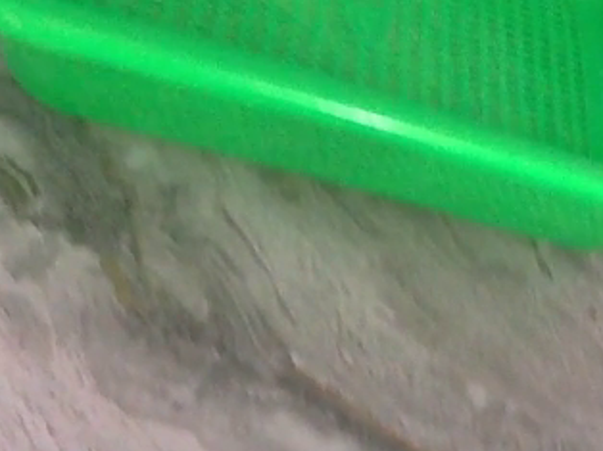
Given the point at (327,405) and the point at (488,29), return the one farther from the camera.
point at (488,29)
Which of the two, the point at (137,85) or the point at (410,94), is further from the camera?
point at (410,94)
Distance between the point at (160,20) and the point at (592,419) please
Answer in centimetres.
26.9
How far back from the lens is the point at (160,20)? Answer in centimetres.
34.6
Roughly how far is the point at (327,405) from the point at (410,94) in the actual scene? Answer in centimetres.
16.3
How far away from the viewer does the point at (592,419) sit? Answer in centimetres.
33.7
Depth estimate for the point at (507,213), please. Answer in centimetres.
34.1
